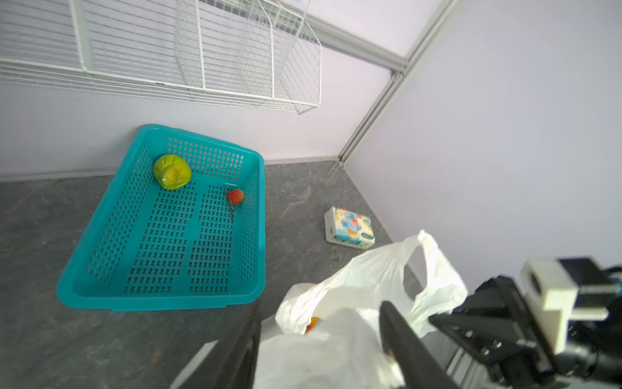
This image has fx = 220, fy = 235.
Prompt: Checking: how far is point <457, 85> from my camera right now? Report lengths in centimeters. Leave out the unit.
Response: 64.4

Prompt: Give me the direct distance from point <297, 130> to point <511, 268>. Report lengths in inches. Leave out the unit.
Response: 28.4

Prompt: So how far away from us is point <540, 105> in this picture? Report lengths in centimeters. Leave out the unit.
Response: 52.8

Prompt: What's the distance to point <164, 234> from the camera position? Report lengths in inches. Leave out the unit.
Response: 17.9

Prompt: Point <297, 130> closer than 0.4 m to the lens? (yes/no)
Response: No

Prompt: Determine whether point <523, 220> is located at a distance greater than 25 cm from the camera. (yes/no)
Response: Yes

